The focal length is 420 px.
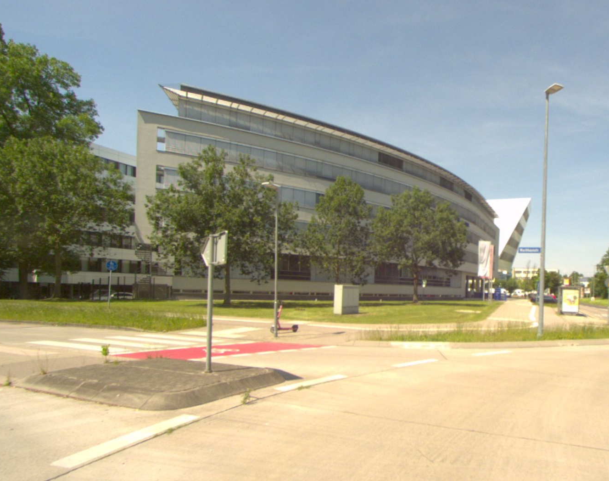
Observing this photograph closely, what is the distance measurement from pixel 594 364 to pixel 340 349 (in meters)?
7.20

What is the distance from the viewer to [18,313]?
22480 mm

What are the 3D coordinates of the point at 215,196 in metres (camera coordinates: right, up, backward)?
(-5.47, 2.85, -32.14)

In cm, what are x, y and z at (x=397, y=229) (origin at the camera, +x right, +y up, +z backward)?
(851, 105, -3657)

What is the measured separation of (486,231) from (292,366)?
71821 millimetres

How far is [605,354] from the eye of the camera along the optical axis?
10.8 metres

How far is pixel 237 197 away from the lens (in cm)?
3258

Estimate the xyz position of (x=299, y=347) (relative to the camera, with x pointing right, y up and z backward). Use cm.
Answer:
(-1, -329, -1309)

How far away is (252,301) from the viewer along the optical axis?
39.1m

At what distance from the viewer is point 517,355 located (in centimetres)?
1086

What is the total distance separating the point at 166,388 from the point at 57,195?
37862 millimetres

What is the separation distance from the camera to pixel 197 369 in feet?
28.5

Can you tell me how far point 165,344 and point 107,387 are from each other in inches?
281

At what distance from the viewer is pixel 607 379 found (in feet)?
24.0

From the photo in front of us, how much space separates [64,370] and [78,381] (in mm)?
2070

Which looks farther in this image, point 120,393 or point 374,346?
point 374,346

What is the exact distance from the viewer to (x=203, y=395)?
20.9 ft

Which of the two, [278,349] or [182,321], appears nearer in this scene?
[278,349]

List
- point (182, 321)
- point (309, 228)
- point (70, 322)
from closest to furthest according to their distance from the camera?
point (182, 321) → point (70, 322) → point (309, 228)

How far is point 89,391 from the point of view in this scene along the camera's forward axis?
23.1 ft

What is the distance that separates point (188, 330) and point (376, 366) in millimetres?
10408

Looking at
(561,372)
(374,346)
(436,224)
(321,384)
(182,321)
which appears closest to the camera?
(321,384)

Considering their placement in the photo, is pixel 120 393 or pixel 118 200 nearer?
pixel 120 393
